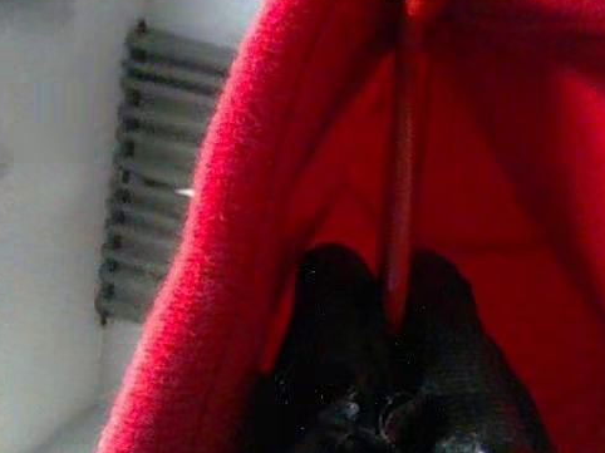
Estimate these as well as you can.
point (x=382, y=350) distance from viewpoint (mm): 65
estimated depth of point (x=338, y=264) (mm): 76
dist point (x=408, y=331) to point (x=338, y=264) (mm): 15
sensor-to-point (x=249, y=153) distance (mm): 61
